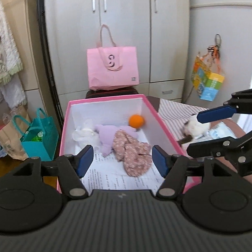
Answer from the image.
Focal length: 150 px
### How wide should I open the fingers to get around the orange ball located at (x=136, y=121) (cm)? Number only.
4.6

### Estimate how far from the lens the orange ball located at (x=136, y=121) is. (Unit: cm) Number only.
42.2

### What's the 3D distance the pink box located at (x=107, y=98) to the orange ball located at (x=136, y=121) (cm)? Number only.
10.3

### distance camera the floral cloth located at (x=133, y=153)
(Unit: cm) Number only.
31.0

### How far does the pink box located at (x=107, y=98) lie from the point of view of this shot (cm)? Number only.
40.2

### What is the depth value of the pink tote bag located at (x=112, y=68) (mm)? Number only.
917

